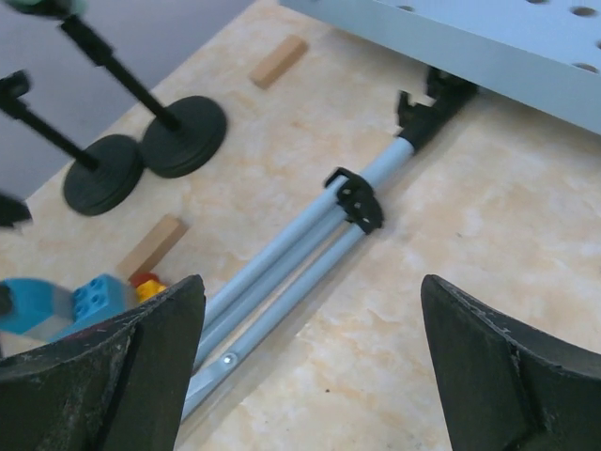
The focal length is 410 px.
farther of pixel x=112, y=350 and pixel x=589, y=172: Pixel x=589, y=172.
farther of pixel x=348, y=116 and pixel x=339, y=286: Pixel x=348, y=116.
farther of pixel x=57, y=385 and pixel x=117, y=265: Pixel x=117, y=265.
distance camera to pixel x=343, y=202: 320 millimetres.
